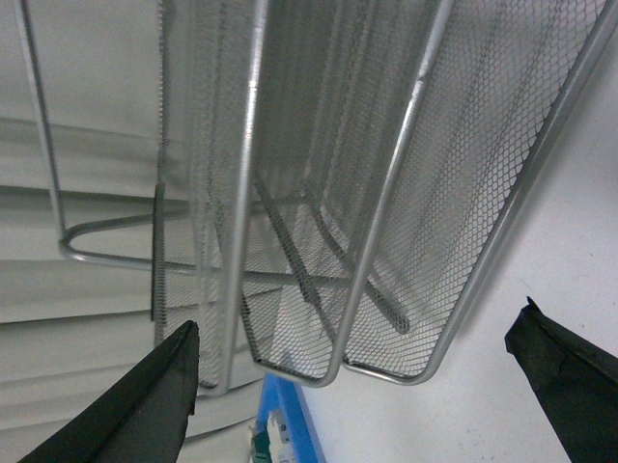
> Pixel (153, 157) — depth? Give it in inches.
17 inches
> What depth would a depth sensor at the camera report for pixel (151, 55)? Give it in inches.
15 inches
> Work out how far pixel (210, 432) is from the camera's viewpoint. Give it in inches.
29 inches
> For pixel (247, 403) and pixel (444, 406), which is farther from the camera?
pixel (247, 403)
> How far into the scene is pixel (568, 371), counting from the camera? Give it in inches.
3 inches
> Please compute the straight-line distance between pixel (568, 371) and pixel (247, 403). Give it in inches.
30 inches
